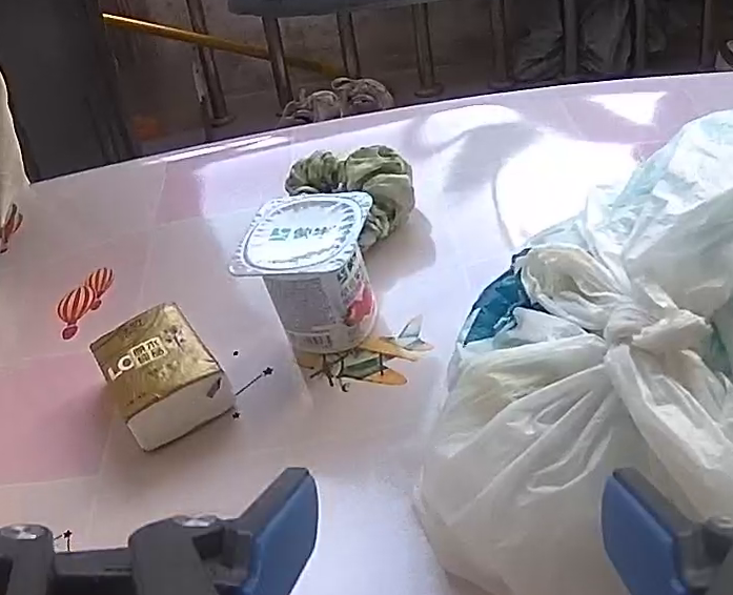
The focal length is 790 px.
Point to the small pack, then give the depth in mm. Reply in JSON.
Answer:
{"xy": [159, 374], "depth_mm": 376}

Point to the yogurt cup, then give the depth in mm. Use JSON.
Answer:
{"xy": [311, 269], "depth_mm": 360}

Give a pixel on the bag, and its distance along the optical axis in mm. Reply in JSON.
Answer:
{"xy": [706, 364], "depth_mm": 242}

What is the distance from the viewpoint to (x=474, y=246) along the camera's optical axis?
0.450 m

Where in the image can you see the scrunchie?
[353, 175]

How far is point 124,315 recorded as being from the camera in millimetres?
465

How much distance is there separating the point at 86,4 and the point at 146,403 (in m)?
0.664

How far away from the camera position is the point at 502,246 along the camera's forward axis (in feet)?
1.462

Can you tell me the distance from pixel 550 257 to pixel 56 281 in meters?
0.349

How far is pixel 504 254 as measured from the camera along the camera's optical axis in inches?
17.23

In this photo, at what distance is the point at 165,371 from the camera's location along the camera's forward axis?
0.377m

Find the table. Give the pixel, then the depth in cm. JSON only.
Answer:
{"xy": [201, 196], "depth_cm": 54.6}

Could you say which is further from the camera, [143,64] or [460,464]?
[143,64]

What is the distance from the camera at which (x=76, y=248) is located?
20.86 inches

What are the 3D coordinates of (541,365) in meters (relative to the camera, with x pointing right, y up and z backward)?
(0.060, -0.023, -0.265)

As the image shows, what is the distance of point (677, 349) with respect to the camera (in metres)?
0.240

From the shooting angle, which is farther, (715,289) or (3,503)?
(3,503)

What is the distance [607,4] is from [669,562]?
1.563 meters

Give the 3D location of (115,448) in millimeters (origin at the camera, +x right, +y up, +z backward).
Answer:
(-128, -75, -379)

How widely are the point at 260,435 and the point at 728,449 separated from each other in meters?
0.226

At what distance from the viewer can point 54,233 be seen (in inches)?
21.77

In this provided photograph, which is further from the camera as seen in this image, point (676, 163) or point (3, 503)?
point (3, 503)
